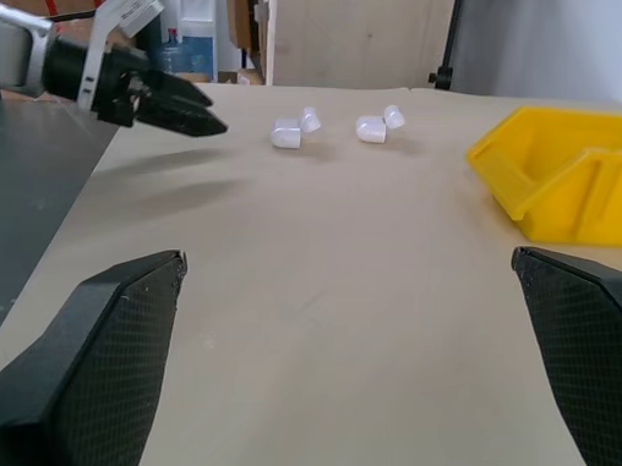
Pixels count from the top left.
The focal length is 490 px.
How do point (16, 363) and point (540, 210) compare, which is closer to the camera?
Point (16, 363).
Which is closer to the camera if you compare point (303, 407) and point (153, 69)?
Point (303, 407).
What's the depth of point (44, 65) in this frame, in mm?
376 millimeters.
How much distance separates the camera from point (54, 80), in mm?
382 millimeters.
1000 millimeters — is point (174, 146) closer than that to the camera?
Yes.
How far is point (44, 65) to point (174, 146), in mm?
135 millimeters.
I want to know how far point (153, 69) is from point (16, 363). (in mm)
386 millimeters.
